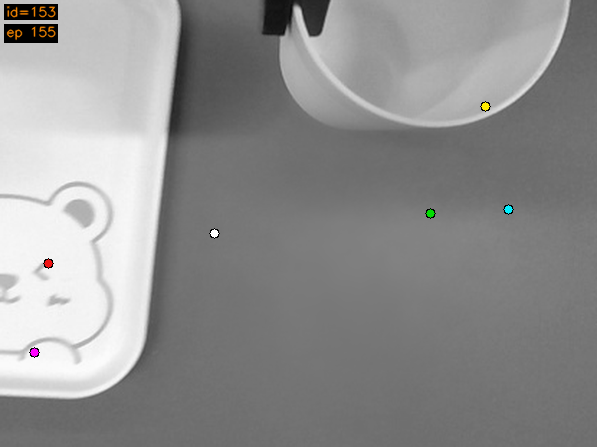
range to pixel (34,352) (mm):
268
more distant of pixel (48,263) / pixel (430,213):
pixel (430,213)
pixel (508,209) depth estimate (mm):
344
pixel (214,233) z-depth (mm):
295
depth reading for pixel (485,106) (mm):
157
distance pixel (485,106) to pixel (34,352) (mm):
233
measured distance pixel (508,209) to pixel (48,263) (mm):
263
